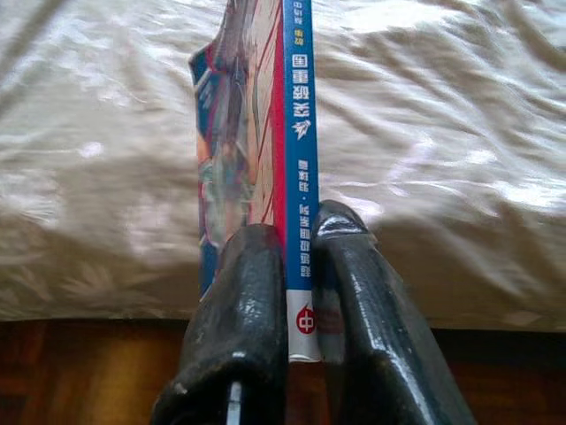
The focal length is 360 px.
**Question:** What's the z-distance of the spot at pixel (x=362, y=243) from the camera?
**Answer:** 74 mm

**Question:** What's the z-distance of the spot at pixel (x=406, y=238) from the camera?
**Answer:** 343 mm

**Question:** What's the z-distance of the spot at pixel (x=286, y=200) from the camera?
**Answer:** 88 mm

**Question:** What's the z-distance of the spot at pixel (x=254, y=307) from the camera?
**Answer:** 60 mm

